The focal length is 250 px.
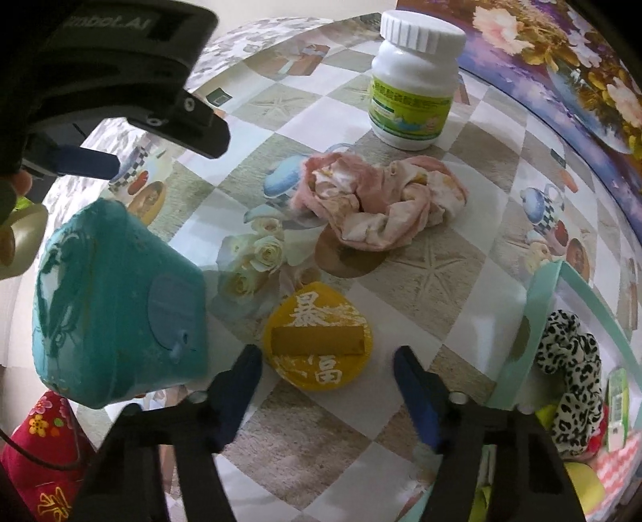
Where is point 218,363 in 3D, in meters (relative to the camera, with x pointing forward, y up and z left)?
(0.128, -0.047, 0.062)

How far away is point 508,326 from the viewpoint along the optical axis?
123 mm

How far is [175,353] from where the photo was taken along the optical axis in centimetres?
9.4

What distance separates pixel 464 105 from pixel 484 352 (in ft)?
0.785

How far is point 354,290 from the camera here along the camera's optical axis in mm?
135

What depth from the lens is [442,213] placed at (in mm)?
125

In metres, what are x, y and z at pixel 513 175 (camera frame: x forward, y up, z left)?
(0.151, 0.093, -0.162)

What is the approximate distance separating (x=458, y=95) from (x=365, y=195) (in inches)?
8.21

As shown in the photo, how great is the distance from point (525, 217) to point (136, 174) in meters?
0.336

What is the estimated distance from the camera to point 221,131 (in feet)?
0.275

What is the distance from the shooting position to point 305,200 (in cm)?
13.5

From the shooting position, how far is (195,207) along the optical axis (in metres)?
0.157

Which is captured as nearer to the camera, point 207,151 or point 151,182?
point 207,151

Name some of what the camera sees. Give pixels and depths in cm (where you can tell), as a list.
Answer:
- crumpled pink cloth (377, 205): 12.7 cm
- mint tray (542, 305)
- red embroidered pouch (44, 450)
- leopard-print scrunchie (570, 361)
- teal case (116, 305): 5.9 cm
- white pill bottle (413, 76)

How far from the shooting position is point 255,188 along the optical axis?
157 millimetres

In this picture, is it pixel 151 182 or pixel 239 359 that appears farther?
pixel 151 182

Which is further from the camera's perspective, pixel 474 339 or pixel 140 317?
pixel 474 339

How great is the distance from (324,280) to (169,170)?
167mm
